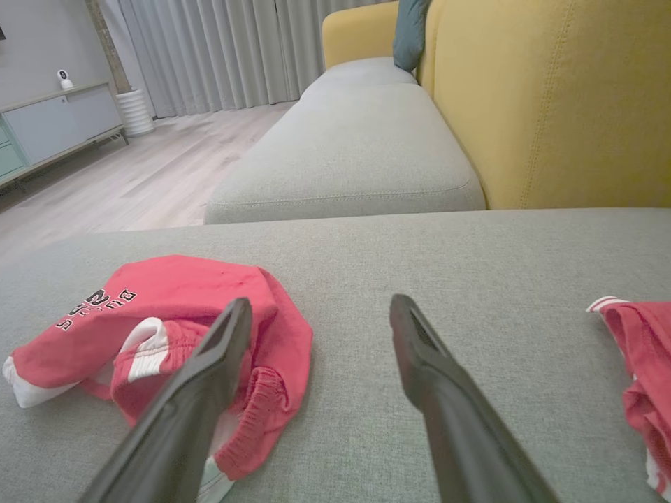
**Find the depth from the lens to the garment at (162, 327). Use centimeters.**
19.0

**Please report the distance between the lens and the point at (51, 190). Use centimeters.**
210.4

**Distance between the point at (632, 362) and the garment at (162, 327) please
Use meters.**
0.273

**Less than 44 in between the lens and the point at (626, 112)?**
yes

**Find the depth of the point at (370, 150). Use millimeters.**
748

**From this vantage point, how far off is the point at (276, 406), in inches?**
8.3

